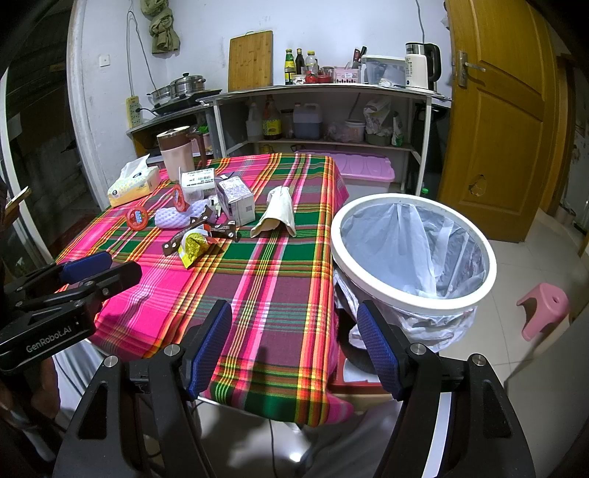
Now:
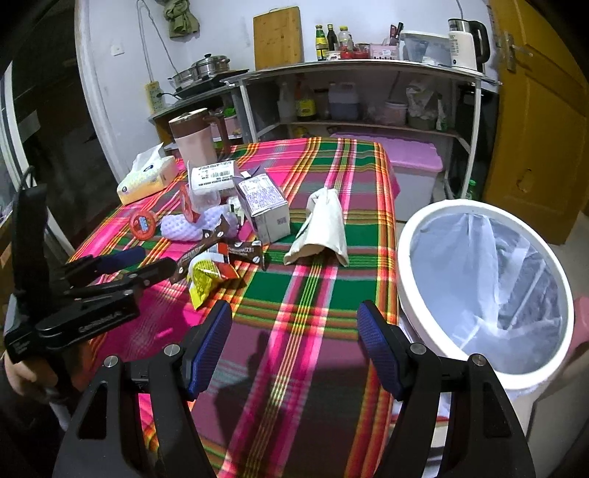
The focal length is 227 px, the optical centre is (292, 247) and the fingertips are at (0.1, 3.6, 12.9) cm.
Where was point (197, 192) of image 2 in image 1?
[186, 190]
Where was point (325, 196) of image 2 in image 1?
[279, 191]
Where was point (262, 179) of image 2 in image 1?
[236, 180]
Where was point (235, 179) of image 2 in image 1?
[216, 180]
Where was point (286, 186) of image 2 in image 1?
[252, 189]
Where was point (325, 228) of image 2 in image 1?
[278, 210]
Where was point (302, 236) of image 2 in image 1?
[263, 215]
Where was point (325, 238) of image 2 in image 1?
[278, 215]
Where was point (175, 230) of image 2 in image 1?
[167, 219]
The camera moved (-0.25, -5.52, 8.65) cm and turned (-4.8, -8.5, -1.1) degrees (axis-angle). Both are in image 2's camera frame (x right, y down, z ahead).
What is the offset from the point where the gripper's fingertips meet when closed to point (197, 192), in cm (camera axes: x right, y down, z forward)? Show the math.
Match in image 1: (186, 190)
Lens distortion: too large to triangulate
Depth by eye ≈ 26.2 cm
Right of the camera ≈ -12.0 cm
Down from the camera ≈ -7.0 cm
From the fingertips = (right, down, depth) - fingertips = (-12.0, -7.0, 26.2) - (0.1, 3.6, 12.9) = (-12.1, -10.6, 13.3) cm
Would closing now pinch that exact spot? no
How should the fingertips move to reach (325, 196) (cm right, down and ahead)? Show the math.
Match in image 1: (279, 191)
Lens distortion: small
Without the rotation = (279, 191) rotated by (4.8, 8.5, 1.1) degrees = (314, 170)
Shift in y = 170 - 196 = -26 px
Pixels from centre = 170 - 247 = -77 px
Depth = (focal length · move down - pixels from centre · move ahead) / shift = (227 · (-5.52) - (-77) · 8.65) / (-26) = (-1253.04 - (-666.05)) / (-26) = -586.99 / (-26) = 22.6 cm
Right of the camera = (x - centre x) · depth / focal length = (325 - 292) · 22.6 / 227 = 3.3 cm
Down from the camera = (y - centre y) · depth / focal length = (196 - 247) · 22.6 / 227 = -5.1 cm
From the fingertips = (right, down, depth) - fingertips = (3.3, -5.1, 22.6) - (0.1, 3.6, 12.9) = (3.2, -8.7, 9.7) cm
Would closing now pinch that exact spot? no
